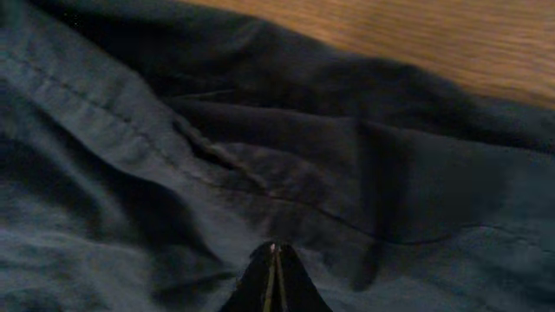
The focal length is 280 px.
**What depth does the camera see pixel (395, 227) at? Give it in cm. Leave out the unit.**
11.4

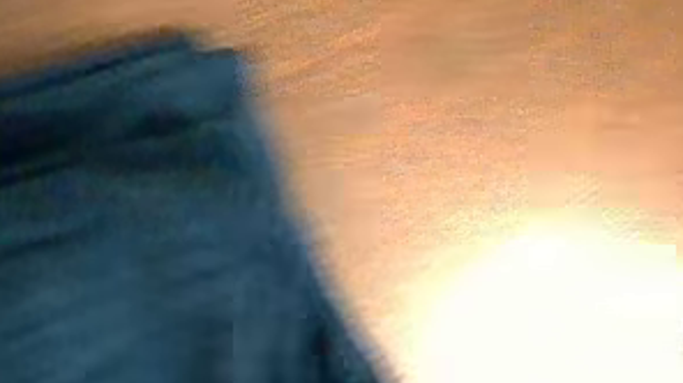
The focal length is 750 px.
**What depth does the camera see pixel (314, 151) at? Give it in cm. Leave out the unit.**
30.7

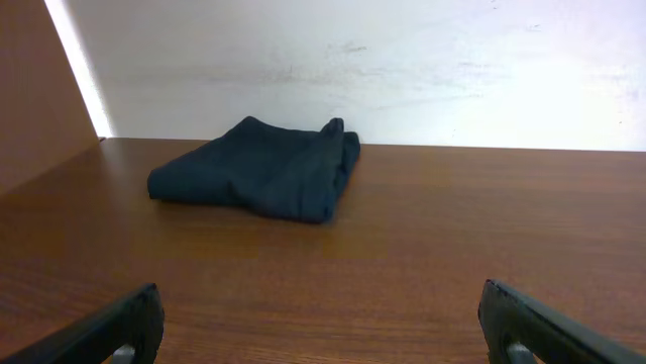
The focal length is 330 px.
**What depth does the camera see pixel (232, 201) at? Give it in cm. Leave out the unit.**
43.9

